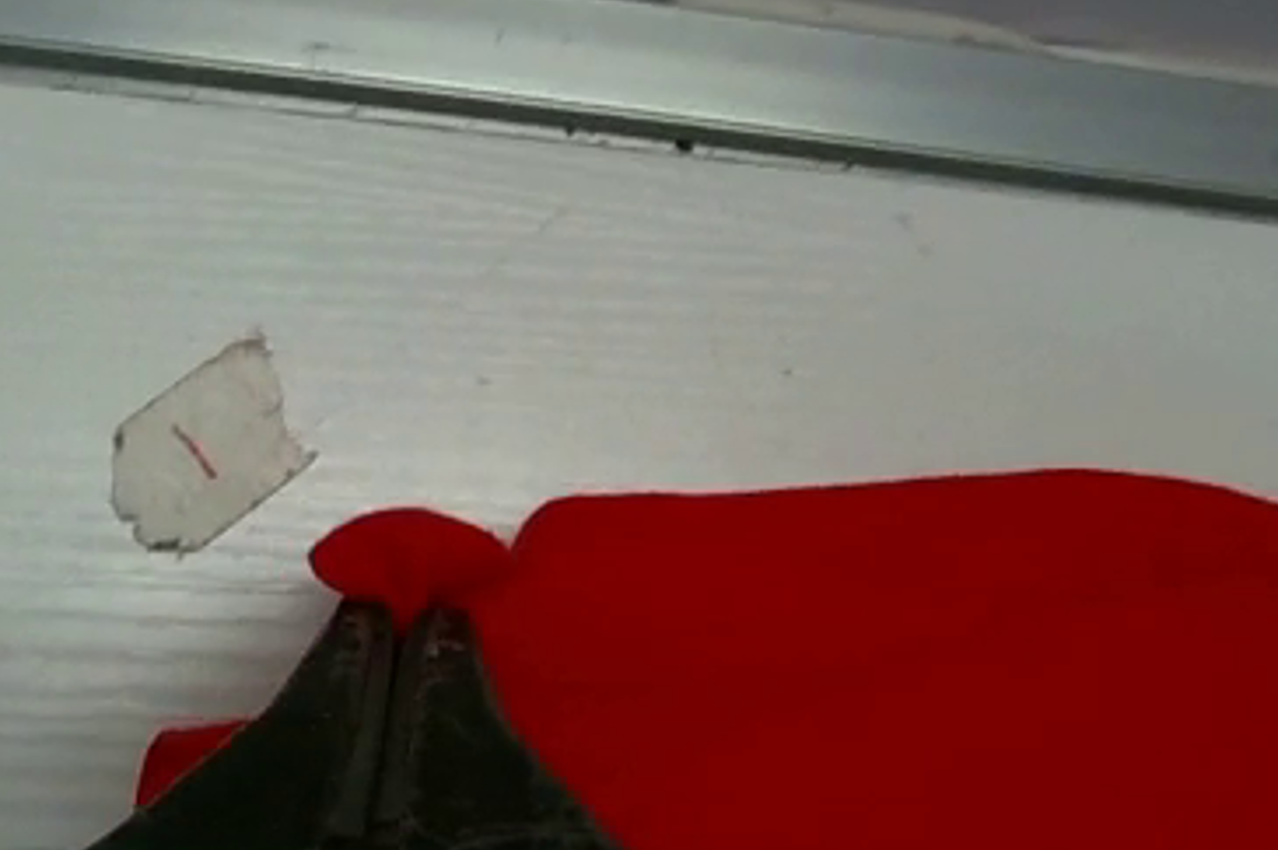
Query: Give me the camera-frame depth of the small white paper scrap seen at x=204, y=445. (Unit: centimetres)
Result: 19.1 cm
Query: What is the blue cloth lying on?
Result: The cloth is red; it's on a white surface.
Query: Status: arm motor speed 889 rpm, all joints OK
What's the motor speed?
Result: 889 rpm
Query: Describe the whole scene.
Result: A dark gripper at the bottom is pinching a bunch of red cloth, with more of the cloth spread out to the right. The surface is white with a faint grain, and a torn pale scrap with a short red line lies on the left. A silvery metal strip runs along the top.
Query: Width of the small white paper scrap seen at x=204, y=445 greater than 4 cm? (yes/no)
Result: no
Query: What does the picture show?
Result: A dark two-fingered gripper pinches red fabric on a white surface, near a torn scrap with a red mark.
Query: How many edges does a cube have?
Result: A cube has 12 edges.
